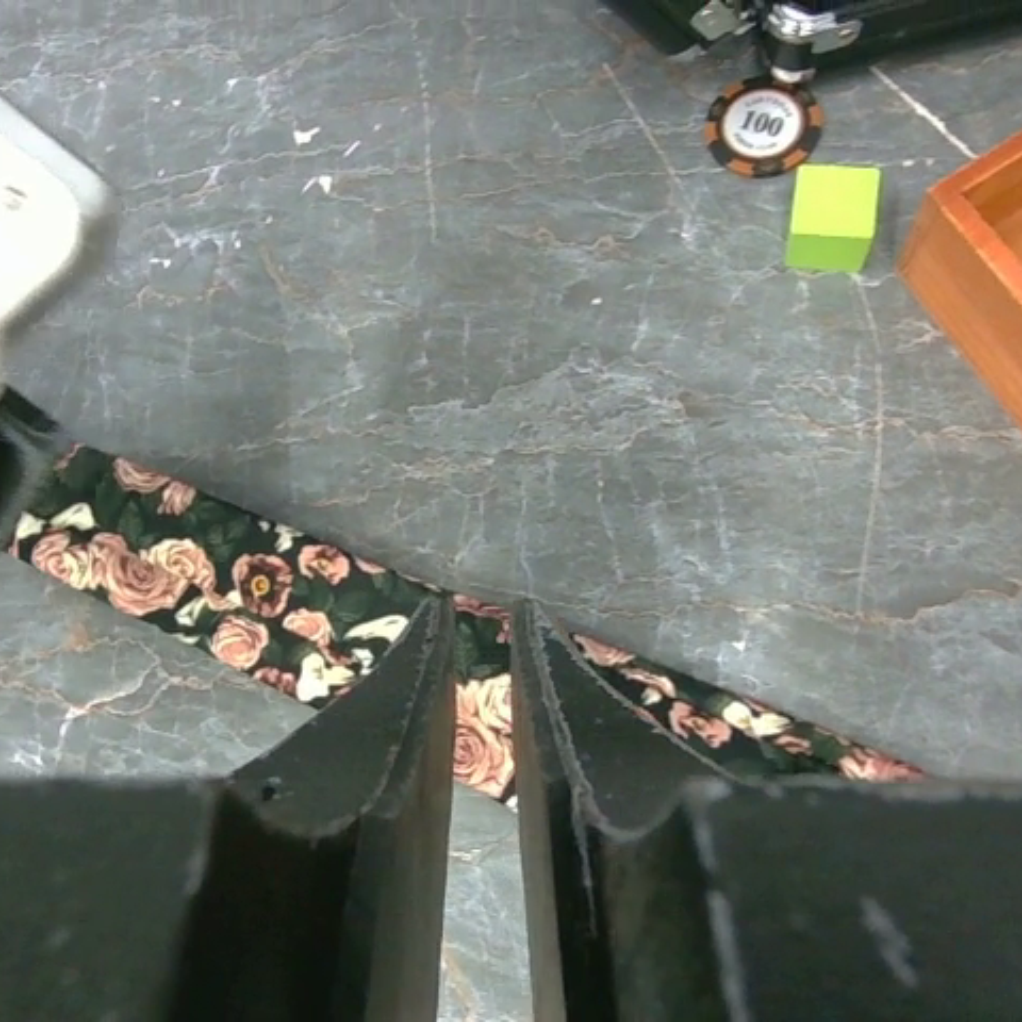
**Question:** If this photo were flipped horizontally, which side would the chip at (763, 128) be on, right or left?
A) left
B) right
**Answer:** A

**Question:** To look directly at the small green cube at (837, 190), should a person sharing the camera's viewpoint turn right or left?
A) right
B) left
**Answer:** A

